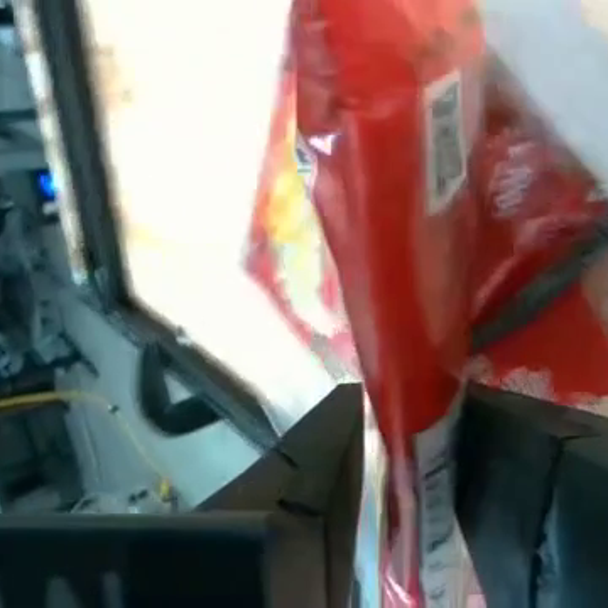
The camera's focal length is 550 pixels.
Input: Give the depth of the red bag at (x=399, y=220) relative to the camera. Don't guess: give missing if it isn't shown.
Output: about 8.3 centimetres
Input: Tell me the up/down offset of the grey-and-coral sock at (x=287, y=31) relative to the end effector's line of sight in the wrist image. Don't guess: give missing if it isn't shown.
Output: missing
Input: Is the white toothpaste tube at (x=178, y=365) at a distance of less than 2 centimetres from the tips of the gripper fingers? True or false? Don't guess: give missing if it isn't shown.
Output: missing
